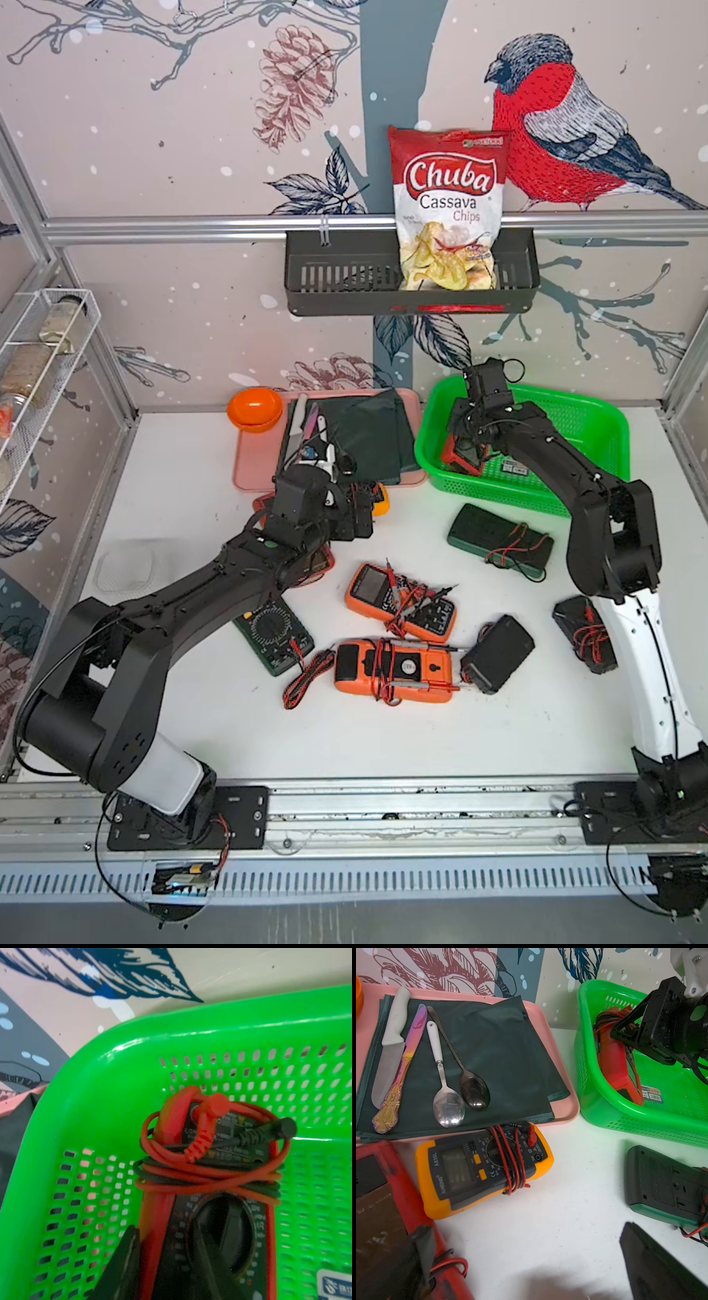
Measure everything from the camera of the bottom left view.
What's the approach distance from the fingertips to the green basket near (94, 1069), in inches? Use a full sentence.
The along-axis distance from the fingertips to the green basket near (94, 1069) works out to 1.8 in.
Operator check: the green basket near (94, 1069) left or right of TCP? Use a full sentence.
Horizontally, the green basket near (94, 1069) is offset from the gripper to the left.
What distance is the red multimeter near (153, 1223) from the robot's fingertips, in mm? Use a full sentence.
The red multimeter near (153, 1223) is located 20 mm from the end effector's fingertips.
